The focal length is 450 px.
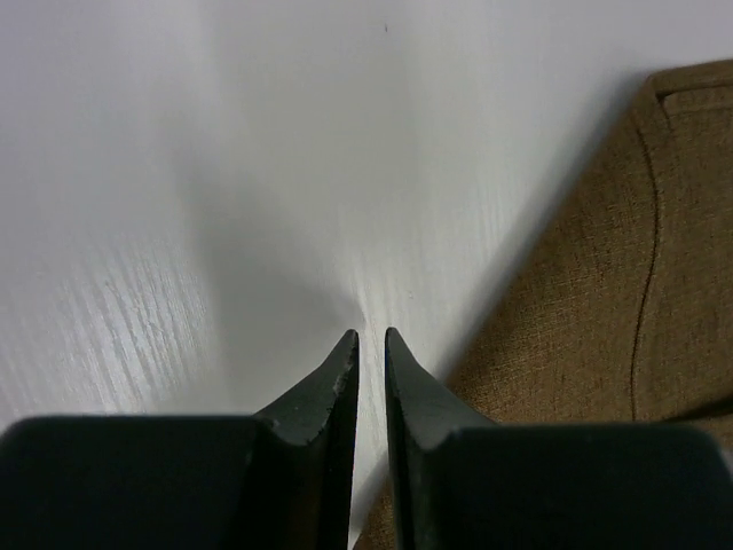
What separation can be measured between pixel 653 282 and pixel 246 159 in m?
0.18

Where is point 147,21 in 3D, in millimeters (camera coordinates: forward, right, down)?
(127, -65, -73)

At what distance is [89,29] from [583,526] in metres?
0.16

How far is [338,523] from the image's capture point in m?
0.09

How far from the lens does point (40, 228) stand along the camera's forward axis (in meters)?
0.13

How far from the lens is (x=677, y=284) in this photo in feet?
0.68

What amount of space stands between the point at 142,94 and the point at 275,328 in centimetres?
8.2

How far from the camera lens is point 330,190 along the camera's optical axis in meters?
0.15

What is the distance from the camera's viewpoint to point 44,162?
0.12 m

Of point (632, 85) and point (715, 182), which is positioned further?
point (715, 182)

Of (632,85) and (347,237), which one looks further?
(632,85)

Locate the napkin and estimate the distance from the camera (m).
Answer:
(596,298), 0.194 m

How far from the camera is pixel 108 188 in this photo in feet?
0.43

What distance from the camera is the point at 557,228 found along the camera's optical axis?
0.18 m

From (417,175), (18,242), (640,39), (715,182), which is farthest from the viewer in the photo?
(715,182)

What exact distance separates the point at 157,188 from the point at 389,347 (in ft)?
0.28

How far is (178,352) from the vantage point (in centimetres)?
14.4

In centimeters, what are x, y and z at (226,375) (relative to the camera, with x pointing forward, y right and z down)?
(15.0, -4.9, 3.3)
